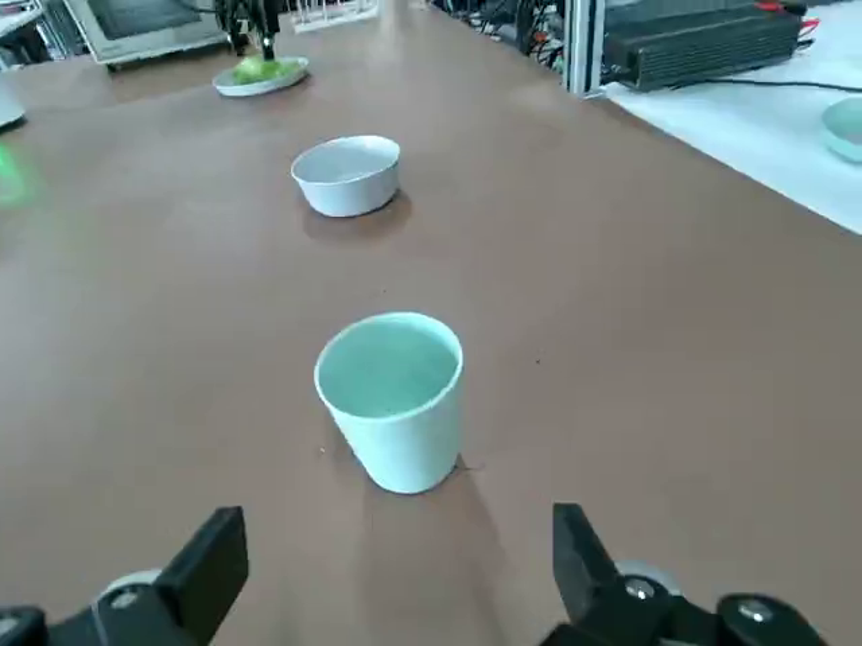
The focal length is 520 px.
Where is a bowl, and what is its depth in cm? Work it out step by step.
Location: (342, 187)
Endpoints: (292, 176), (396, 176)
Size in the image = 396 - 292 = 104 px
Actual size ≈ 11.2 cm
Distance from the camera = focal length · actual size / size in the image = 520 · 11.2 / 104 = 56.0 cm
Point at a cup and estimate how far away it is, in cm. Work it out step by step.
Location: (387, 373)
Endpoints: (388, 312), (388, 489)
Size in the image = 489 - 312 = 177 px
Actual size ≈ 10.0 cm
Distance from the camera = focal length · actual size / size in the image = 520 · 10.0 / 177 = 29.4 cm
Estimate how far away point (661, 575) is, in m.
0.250
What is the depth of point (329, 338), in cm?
41.2
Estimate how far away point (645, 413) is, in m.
0.322
